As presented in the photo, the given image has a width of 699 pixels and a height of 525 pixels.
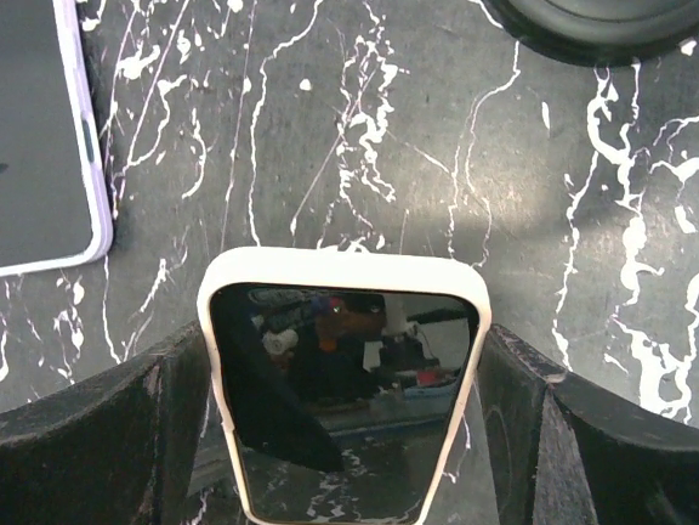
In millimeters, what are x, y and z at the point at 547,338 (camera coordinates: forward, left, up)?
(216, -83, -32)

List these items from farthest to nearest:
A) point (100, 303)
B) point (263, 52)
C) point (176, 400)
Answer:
point (100, 303) > point (263, 52) > point (176, 400)

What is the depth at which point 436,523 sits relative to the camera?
229mm

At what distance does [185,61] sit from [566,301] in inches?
7.80

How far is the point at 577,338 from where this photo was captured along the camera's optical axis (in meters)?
0.214

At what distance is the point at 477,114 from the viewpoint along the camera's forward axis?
0.218m

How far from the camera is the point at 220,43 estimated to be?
0.783 feet

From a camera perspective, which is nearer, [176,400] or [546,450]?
[546,450]

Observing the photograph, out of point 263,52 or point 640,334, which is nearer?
point 640,334

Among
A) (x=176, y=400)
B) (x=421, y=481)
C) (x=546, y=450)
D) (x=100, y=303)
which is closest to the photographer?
(x=546, y=450)

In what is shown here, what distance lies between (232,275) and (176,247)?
12.4cm

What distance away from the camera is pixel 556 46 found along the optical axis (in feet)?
0.667

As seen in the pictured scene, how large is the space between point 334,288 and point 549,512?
71 millimetres

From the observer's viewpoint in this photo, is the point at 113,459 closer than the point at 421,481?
Yes

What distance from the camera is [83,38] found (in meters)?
0.252

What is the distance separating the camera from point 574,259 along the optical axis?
213 mm

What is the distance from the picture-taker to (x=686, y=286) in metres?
0.204

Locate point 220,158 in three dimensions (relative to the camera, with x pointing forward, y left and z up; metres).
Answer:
(0.241, 0.058, 0.047)

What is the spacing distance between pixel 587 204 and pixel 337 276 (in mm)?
128

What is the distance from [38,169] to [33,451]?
216 mm

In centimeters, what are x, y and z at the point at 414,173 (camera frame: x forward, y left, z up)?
(22.4, -2.8, 3.8)

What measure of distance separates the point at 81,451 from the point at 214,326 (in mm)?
62

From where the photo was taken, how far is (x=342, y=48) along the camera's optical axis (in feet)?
0.748
